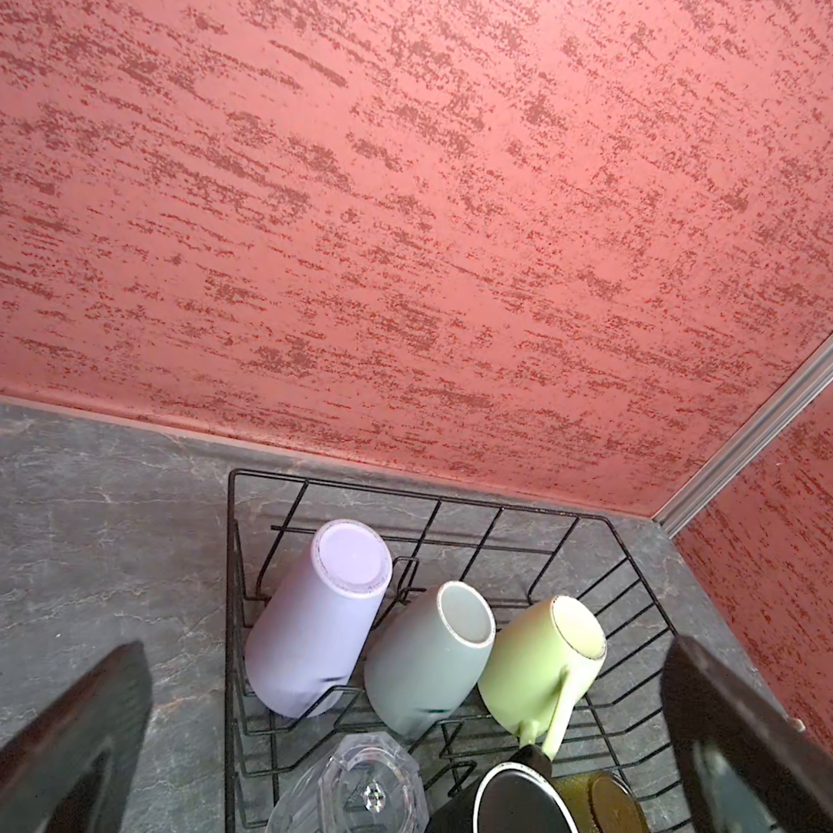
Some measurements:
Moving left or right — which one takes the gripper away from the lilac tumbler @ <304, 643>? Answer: right
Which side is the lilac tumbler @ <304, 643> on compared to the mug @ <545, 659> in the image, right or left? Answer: left
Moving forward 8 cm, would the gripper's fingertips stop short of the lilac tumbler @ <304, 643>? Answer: yes
